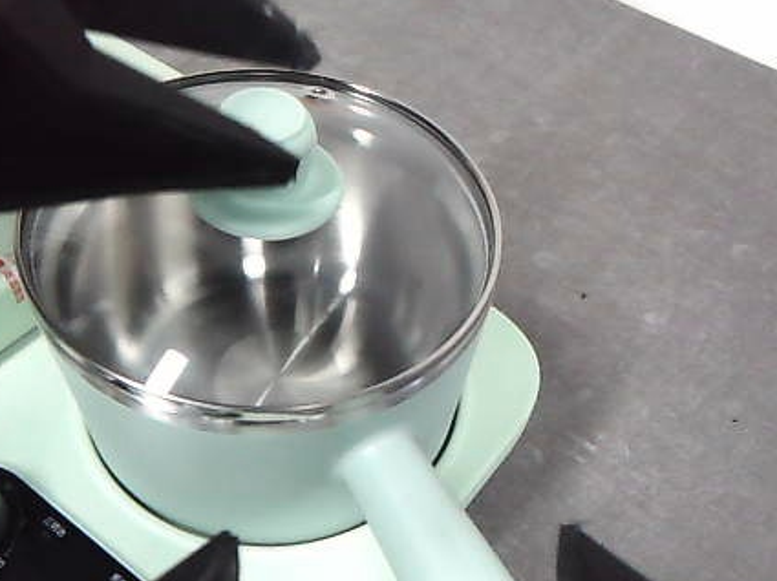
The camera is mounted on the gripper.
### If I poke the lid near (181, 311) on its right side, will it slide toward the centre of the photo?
No.

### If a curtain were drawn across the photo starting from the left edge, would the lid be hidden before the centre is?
Yes.

